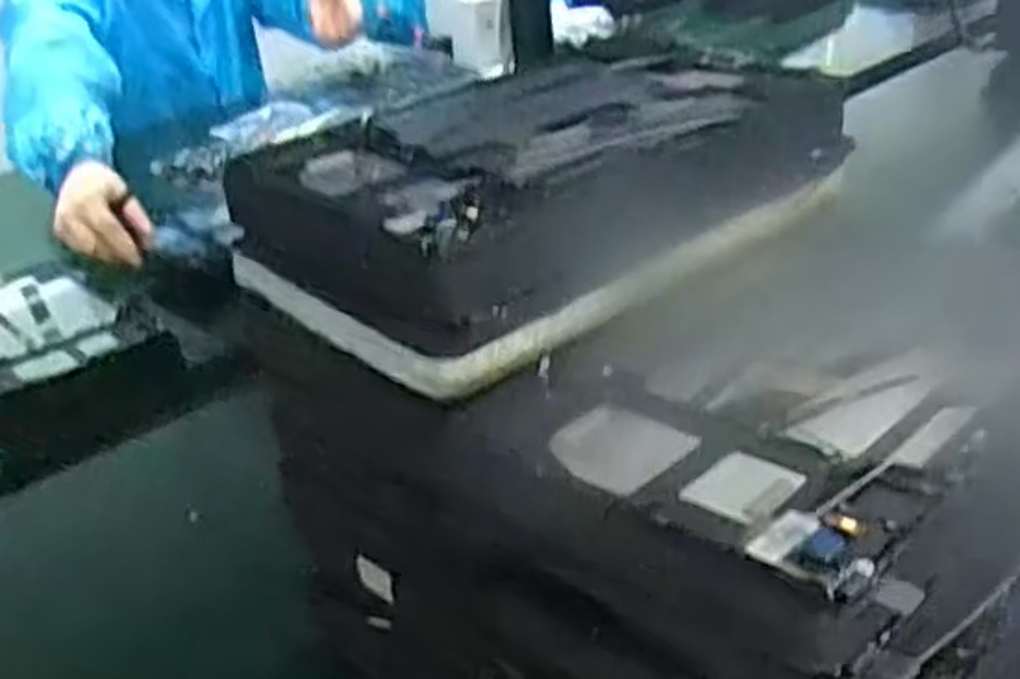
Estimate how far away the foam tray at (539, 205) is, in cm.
46.6
